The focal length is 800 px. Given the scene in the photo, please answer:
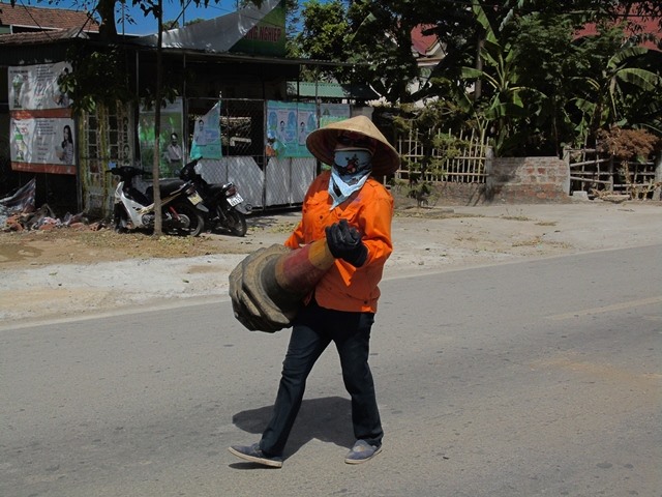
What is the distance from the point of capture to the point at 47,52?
43.4ft

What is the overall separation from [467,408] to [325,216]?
5.85 feet

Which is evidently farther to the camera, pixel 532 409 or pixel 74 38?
pixel 74 38

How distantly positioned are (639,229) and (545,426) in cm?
1088

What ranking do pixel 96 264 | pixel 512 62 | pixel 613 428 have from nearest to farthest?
pixel 613 428 < pixel 96 264 < pixel 512 62

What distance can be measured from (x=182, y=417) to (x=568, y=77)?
1591cm

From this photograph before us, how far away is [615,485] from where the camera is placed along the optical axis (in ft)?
12.8

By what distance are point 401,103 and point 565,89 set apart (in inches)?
154

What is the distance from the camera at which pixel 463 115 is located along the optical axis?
60.6 ft

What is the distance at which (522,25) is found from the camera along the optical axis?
674 inches

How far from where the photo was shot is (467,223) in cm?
1518

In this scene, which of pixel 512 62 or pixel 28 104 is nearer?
pixel 28 104

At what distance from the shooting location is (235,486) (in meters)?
3.86

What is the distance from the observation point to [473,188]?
18.6 metres

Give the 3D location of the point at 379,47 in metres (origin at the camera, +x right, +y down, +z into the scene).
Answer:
(1.20, -5.02, 19.84)

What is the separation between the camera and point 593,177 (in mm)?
19047

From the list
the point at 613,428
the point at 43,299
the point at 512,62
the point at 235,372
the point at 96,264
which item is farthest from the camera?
the point at 512,62

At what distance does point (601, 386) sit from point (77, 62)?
998 centimetres

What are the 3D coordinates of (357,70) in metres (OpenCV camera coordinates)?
(0.67, -4.51, 20.25)

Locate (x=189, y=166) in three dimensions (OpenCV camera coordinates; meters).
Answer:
(-2.19, -1.28, 12.37)

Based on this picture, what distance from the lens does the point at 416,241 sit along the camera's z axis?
41.2ft

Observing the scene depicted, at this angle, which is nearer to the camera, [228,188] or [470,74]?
[228,188]

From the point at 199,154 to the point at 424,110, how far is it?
6282 mm
